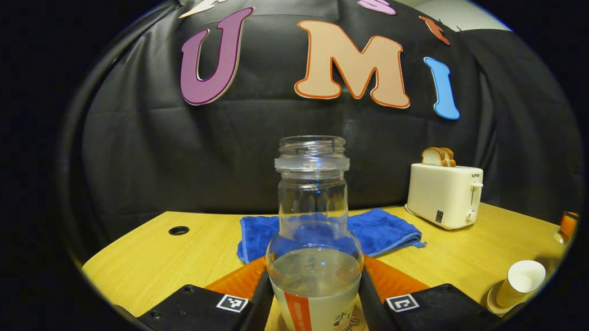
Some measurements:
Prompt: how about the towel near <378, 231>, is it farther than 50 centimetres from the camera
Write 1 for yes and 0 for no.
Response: 0

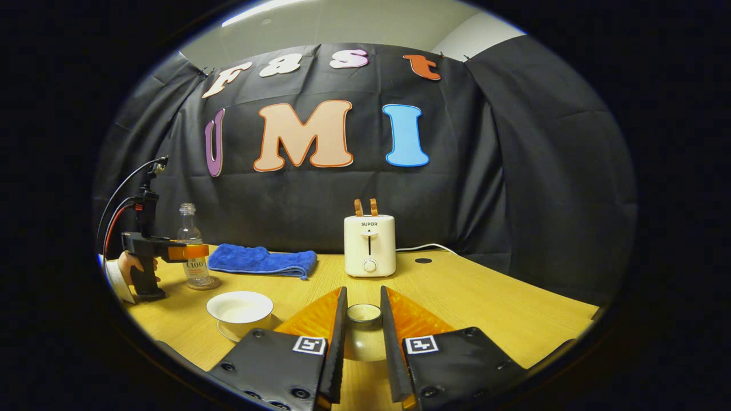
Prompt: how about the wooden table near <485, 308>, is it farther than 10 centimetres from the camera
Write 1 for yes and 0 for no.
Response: 1

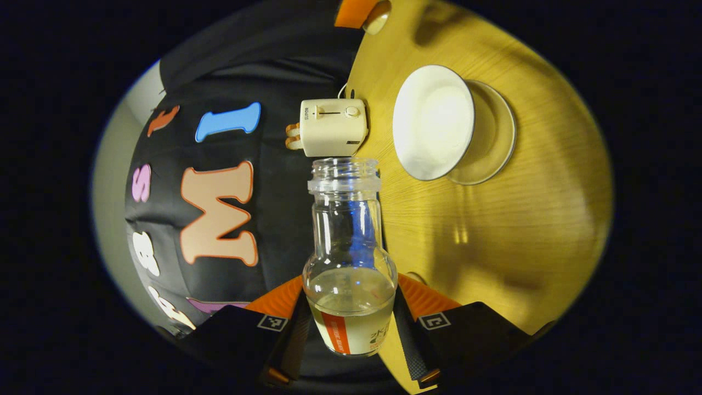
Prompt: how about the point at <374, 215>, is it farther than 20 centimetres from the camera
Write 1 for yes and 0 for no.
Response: 0

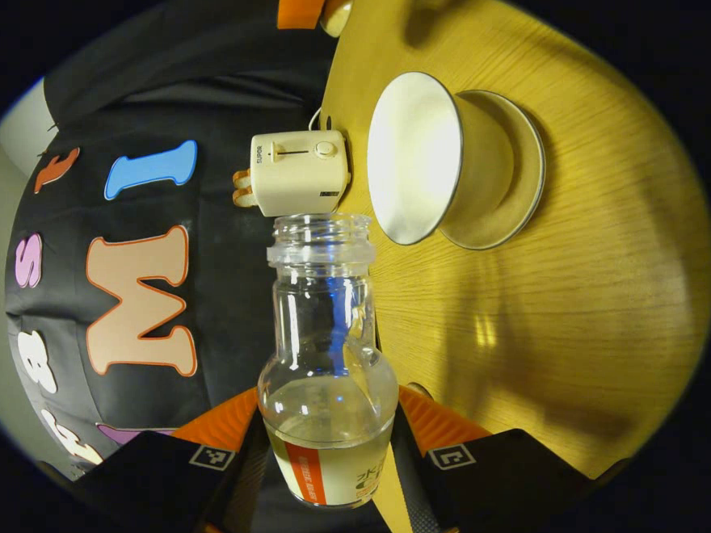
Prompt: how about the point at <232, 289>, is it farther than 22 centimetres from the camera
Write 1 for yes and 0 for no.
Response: 1

